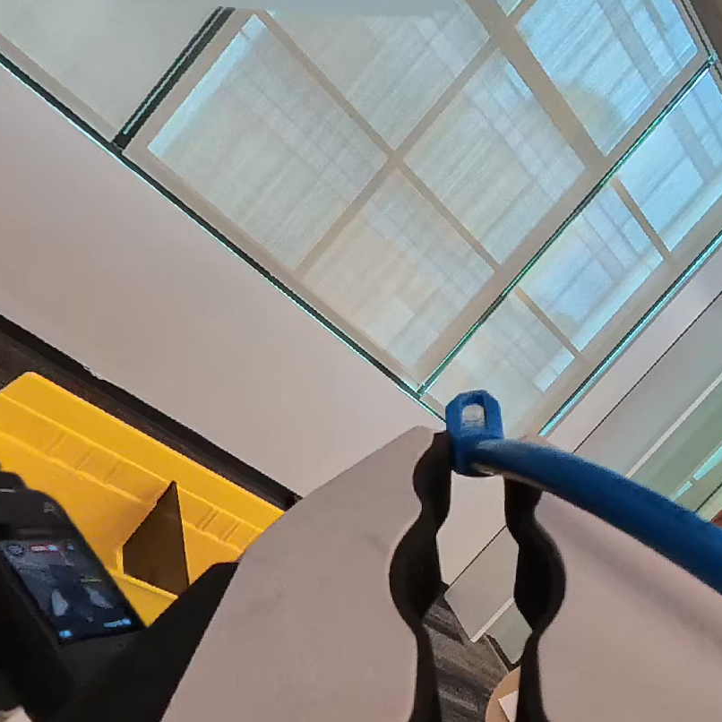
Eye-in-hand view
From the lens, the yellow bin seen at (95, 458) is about 0.62 metres away.
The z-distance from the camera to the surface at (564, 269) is 3.50 metres.
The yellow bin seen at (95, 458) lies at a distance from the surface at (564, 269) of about 3.17 metres.
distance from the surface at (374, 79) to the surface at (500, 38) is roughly 0.55 metres
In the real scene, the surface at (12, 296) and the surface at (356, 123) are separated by 1.41 metres, point to point.
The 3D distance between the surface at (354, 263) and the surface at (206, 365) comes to 0.74 metres.
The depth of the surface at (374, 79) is 3.04 metres.
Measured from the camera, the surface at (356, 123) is 3.07 metres away.
